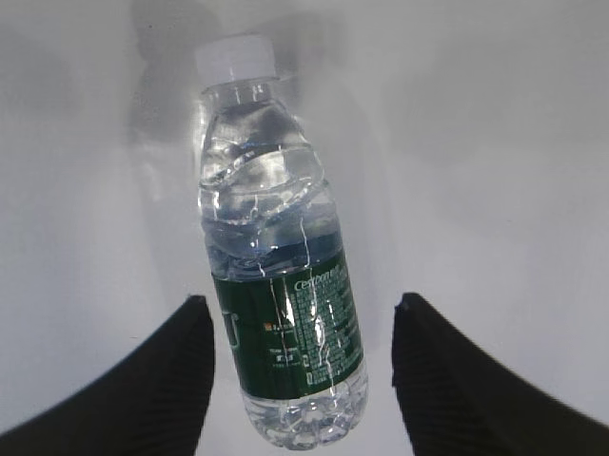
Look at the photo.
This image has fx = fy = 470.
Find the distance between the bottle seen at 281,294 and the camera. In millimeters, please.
186 mm
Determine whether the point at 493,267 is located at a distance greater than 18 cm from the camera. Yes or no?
yes
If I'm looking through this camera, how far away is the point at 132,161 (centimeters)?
22.0 cm
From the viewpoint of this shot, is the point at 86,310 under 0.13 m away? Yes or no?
no
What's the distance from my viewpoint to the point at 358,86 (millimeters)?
236 mm
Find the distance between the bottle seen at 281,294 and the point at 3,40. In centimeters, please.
16.1 cm
